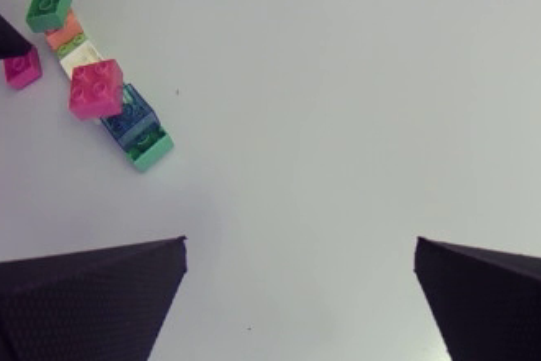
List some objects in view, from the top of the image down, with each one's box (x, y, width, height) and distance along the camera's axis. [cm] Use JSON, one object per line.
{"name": "orange toy block", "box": [44, 8, 40, 43], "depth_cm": 26.0}
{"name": "pink toy block", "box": [3, 46, 40, 44], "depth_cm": 25.3}
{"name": "pink toy block", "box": [69, 59, 54, 61], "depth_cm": 19.8}
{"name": "green toy block", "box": [126, 126, 48, 46], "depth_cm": 23.4}

